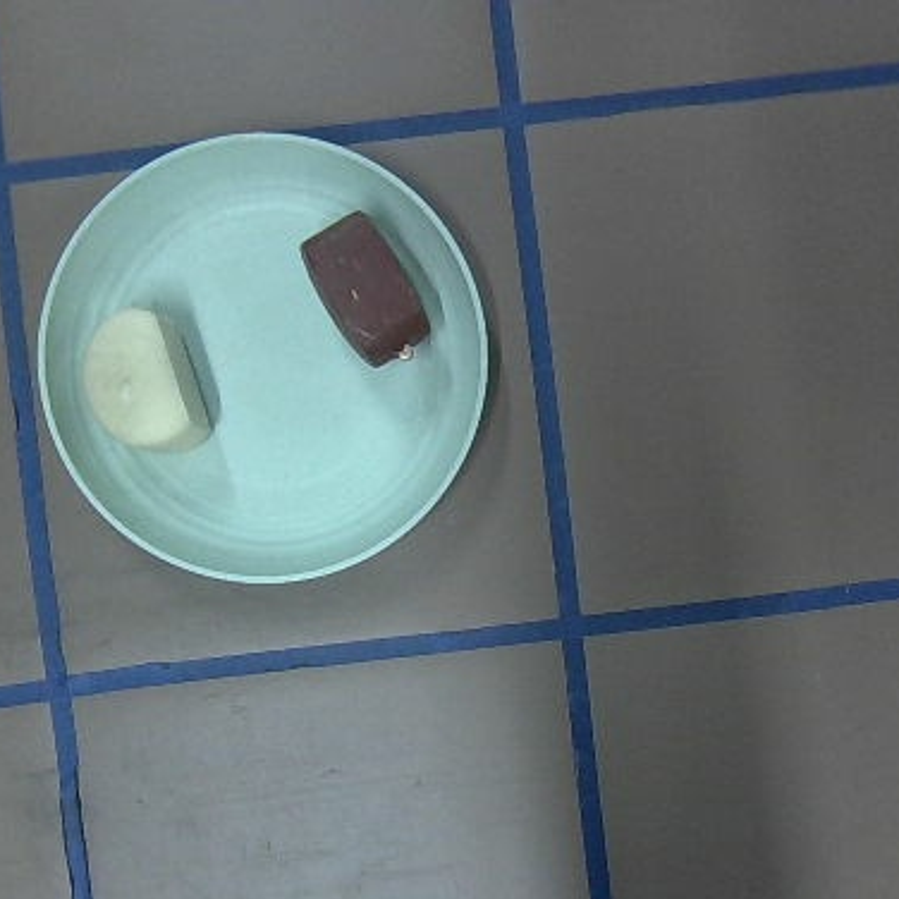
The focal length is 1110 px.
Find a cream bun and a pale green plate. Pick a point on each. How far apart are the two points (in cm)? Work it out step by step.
Cream bun: at (149, 378), depth ≈ 47.8 cm
Pale green plate: at (288, 503), depth ≈ 51.4 cm
Gap across the image ≈ 7.4 cm
Depth gap = 51.4 - 47.8 = 3.6 cm
Total distance = √(gap across the image² + depth gap²) = √(7.4² + 3.6²) = 8.2 cm
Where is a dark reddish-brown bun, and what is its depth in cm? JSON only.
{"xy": [367, 283], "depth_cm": 47.1}
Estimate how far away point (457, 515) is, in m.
0.518
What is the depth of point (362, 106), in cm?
51.5
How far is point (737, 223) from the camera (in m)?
0.517
